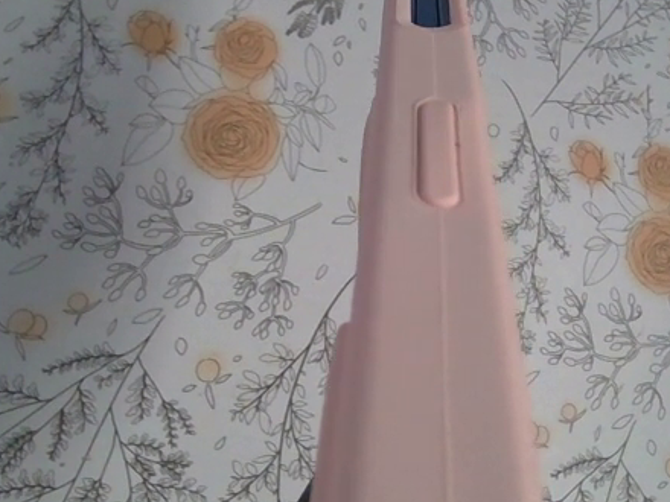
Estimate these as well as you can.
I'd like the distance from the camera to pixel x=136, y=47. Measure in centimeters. 28.2cm
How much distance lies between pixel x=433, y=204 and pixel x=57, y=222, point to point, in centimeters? 23.3cm
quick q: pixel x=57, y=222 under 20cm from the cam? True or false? False
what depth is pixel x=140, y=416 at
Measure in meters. 0.254m
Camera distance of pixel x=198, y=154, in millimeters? 276mm
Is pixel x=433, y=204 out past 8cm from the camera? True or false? False
